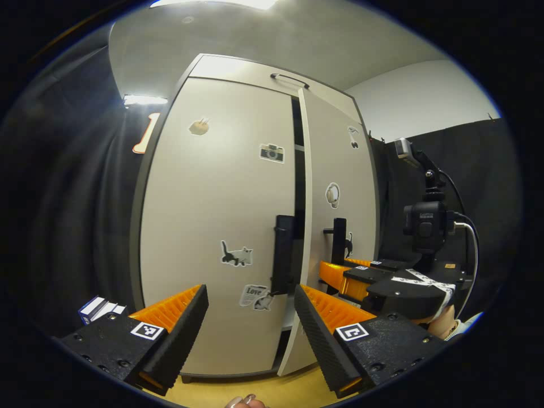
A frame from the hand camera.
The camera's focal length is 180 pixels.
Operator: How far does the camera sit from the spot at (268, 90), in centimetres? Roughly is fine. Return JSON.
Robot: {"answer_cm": 35}
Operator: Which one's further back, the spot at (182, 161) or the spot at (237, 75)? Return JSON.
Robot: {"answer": "spot at (237, 75)"}
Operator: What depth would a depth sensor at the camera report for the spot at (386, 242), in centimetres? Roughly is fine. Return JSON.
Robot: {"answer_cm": 100}
